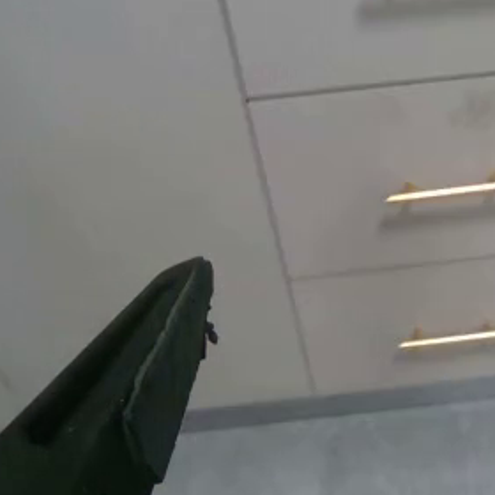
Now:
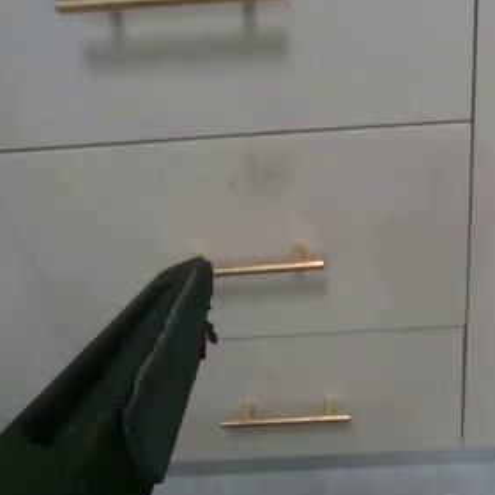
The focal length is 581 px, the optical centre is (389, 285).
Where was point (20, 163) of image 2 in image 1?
[283, 111]
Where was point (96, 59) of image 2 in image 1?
[368, 11]
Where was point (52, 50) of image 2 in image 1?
[337, 10]
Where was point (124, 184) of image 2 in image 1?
[364, 124]
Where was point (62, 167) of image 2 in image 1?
[317, 112]
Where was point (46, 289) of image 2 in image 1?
[270, 229]
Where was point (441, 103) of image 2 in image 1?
out of view
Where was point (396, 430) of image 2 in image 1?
out of view
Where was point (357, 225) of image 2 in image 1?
out of view
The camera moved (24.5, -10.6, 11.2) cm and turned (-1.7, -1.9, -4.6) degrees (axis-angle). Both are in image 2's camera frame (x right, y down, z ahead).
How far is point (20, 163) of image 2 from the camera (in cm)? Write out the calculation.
Same point in image 1: (283, 111)
Lens distortion: small
With the camera's turn undone = (283, 111) rotated by (1.7, 1.9, 4.6) degrees = (317, 86)
Disparity in x = 317 - 20 = 297 px
Pixels from centre = 317 - 389 = -72 px
Depth = (focal length × move right - pixels from centre × move ahead) / disparity = (581 × 24.5 - (-72) × 11.2) / 297 = (14234.5 - (-806.4)) / 297 = 15040.9 / 297 = 50.6 cm
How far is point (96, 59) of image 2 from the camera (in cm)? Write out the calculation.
Same point in image 1: (368, 11)
Lens distortion: small
With the camera's turn undone = (368, 11) rotated by (1.7, 1.9, 4.6) degrees = (410, -10)
Disparity in x = 410 - 96 = 314 px
Pixels from centre = 410 - 389 = 21 px
Depth = (focal length × move right - pixels from centre × move ahead) / disparity = (581 × 24.5 - 21 × 11.2) / 314 = (14234.5 - 235.2) / 314 = 13999.3 / 314 = 44.6 cm
